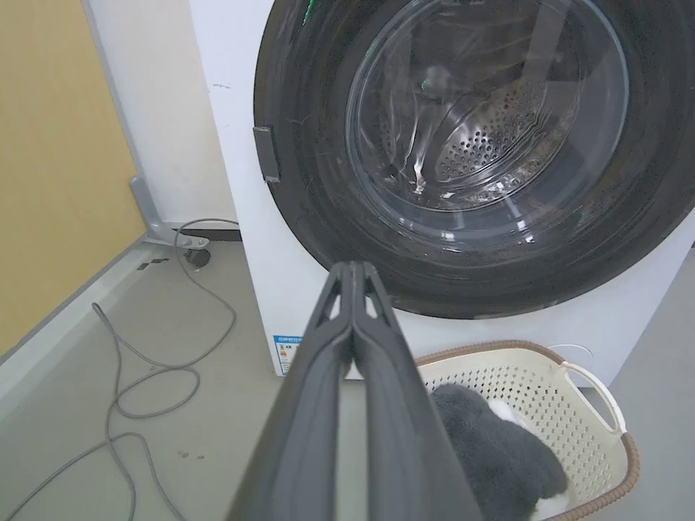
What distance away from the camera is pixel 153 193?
1.110 m

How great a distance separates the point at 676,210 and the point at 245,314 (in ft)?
2.742

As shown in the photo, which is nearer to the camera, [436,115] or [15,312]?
[436,115]

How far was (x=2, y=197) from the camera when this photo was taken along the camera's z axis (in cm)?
69.6

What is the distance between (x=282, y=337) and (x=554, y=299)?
0.427 meters

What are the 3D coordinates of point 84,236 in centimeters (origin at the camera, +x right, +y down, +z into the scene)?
(-65.8, -6.1, 89.3)

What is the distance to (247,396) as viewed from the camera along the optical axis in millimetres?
700

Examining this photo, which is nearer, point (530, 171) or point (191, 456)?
point (530, 171)

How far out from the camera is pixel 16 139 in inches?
27.76

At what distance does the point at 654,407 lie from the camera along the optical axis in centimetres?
60.6

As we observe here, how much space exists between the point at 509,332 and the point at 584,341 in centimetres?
12.4

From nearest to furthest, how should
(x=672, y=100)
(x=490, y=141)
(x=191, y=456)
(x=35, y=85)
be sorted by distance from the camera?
(x=672, y=100), (x=490, y=141), (x=191, y=456), (x=35, y=85)

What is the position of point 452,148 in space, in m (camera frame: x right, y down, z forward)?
(0.135, -0.144, 0.447)

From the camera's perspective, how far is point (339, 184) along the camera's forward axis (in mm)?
431

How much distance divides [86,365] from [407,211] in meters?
0.788

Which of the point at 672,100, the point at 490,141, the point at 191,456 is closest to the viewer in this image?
the point at 672,100

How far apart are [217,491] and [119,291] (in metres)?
0.688

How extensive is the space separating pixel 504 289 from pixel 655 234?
182 mm

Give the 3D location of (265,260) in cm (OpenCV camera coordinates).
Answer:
(-12.0, 0.0, 52.5)

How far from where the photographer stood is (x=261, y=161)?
0.396 metres

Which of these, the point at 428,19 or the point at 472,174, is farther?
the point at 472,174

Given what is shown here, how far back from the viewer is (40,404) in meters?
0.718

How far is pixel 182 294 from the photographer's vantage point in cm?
98.1
